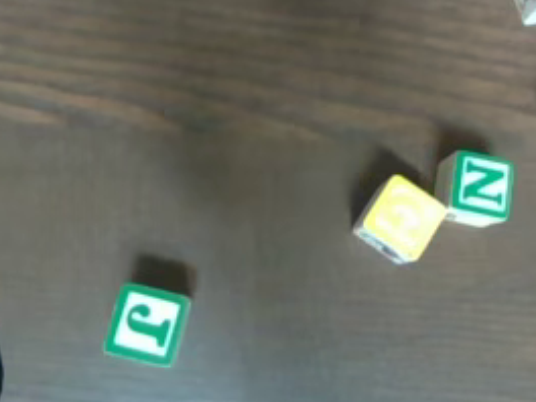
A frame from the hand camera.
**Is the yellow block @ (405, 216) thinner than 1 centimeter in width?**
Nope.

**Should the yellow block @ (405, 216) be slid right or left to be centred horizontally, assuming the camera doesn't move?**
Left.

